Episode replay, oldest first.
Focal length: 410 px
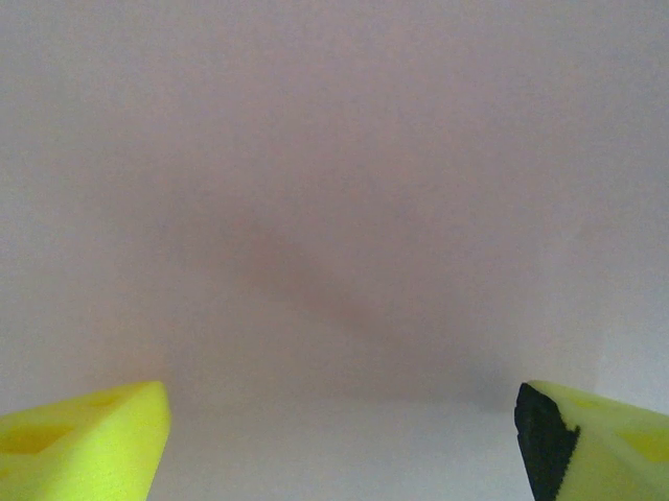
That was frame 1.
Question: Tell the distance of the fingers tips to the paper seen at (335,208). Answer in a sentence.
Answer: Distance from the claw tips to the paper seen at (335,208) is estimated at 44 mm.

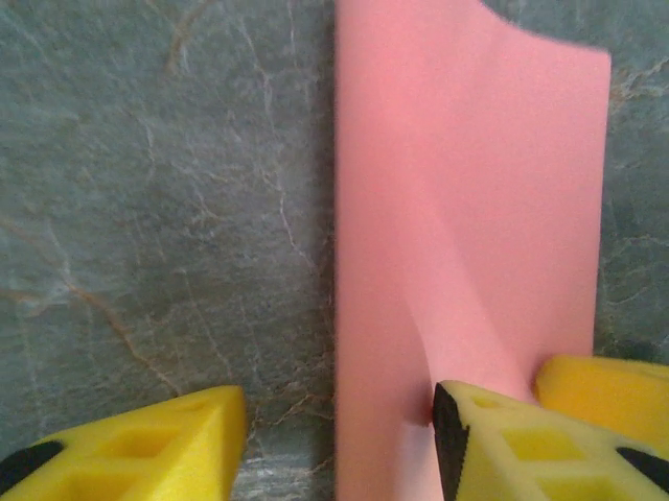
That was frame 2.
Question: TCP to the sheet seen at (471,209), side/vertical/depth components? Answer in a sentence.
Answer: In the end effector's own frame, reaching the sheet seen at (471,209) takes a move of 35 mm right, 35 mm up and 33 mm forward.

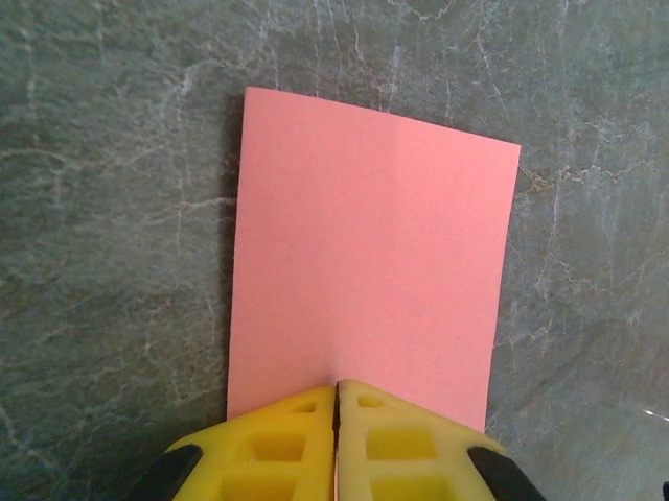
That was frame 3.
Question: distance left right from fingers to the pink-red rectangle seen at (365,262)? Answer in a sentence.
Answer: The lateral shift required before the jaws line up with the pink-red rectangle seen at (365,262) is 7 mm right.

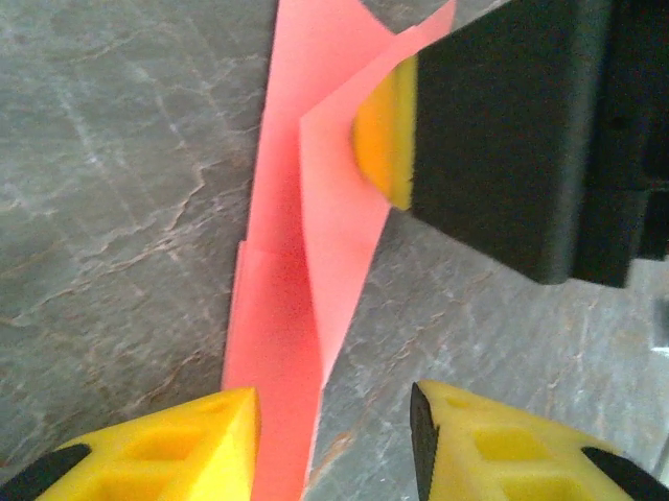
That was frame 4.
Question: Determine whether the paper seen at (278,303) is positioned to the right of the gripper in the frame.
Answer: No

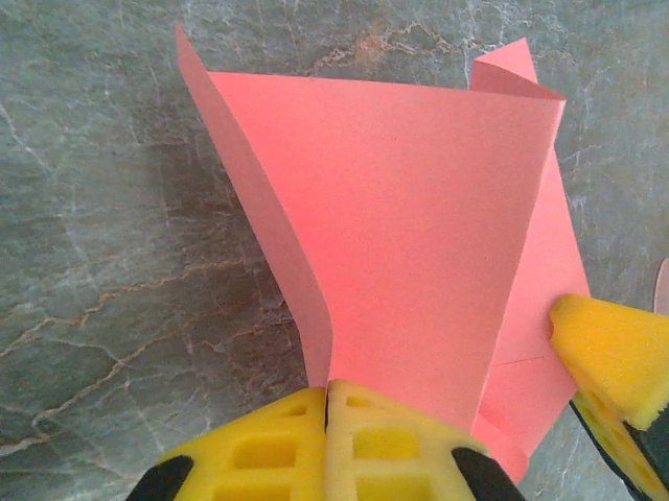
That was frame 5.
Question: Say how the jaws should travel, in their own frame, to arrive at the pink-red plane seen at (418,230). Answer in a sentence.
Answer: Relative to the gripper's fingertips, the pink-red plane seen at (418,230) is positioned 21 mm right, 32 mm up and 26 mm forward.

